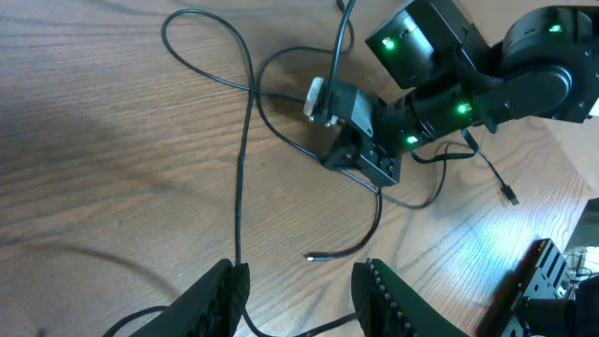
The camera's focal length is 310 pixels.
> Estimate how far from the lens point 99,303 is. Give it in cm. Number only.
25.9
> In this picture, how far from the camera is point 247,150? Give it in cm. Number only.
38.0
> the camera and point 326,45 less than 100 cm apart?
yep
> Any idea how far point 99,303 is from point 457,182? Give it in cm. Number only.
54.9
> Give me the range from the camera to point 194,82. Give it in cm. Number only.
38.0
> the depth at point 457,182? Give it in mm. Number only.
550
